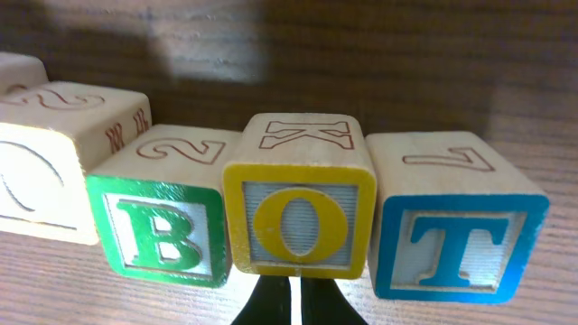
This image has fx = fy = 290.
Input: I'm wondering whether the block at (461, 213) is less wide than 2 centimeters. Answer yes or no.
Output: No.
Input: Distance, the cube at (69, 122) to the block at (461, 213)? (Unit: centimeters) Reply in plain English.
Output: Roughly 8.1 centimeters.
